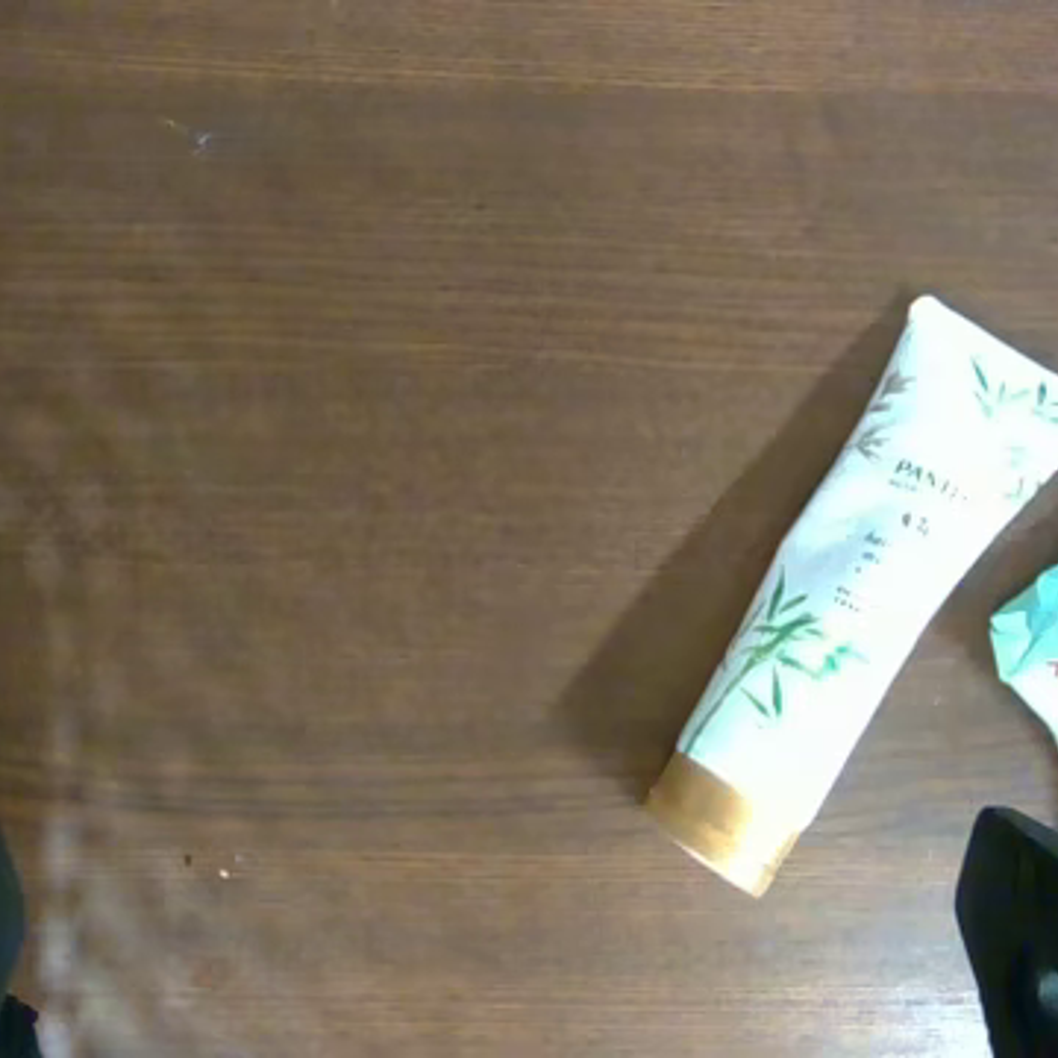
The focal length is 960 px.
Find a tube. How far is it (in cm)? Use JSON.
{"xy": [980, 421], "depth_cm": 32.8}
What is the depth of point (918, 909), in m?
0.349
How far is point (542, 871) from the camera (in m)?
0.347
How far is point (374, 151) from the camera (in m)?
0.352
